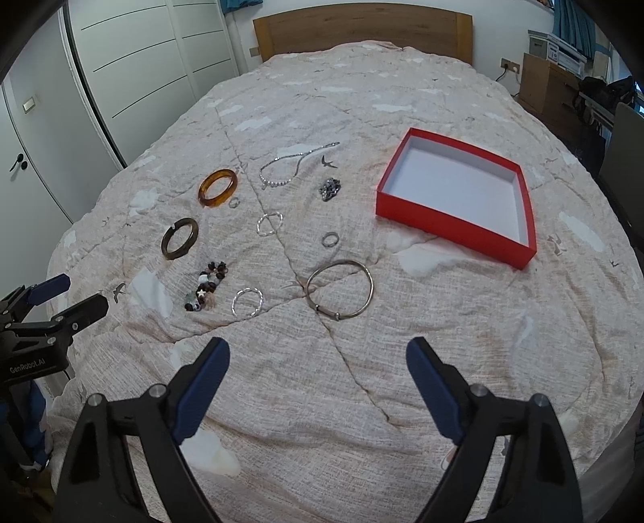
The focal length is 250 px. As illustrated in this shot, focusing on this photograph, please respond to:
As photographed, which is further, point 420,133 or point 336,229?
point 420,133

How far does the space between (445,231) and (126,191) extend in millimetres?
690

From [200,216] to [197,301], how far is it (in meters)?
0.153

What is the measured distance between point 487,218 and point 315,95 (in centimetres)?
65.3

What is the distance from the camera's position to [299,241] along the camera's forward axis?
293mm

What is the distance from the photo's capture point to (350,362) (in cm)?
20.4

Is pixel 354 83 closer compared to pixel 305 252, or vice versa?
pixel 305 252

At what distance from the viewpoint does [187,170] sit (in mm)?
438

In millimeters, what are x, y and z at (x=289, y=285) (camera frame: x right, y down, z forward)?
(-31, 16, 265)

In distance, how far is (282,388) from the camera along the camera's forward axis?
0.652 ft

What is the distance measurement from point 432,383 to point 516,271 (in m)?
0.242

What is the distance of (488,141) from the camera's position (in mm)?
392

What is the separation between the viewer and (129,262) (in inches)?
12.99

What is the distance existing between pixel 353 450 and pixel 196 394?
141mm

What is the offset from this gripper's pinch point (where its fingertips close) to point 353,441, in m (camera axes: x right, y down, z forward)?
(0.025, 0.090, 0.022)

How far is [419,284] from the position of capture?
22.9cm

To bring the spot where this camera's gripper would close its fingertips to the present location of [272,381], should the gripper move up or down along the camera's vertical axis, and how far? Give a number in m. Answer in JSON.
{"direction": "down", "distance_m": 0.063}

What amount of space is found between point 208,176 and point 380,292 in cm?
35.6

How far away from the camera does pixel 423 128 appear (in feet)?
1.438

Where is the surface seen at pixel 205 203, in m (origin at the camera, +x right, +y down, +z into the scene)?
(-0.185, -0.111, 0.367)

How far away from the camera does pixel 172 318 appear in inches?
10.16

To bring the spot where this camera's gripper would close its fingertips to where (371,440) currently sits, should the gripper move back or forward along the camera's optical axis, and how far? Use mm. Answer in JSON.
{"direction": "forward", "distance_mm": 19}

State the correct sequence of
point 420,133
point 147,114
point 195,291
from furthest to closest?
point 147,114, point 420,133, point 195,291

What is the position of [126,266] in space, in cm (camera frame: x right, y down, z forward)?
(-32.4, -0.8, 32.6)

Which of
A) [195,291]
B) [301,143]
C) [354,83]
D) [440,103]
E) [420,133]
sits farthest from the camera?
[354,83]

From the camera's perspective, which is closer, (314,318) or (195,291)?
(314,318)

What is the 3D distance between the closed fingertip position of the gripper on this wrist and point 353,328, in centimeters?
10.0
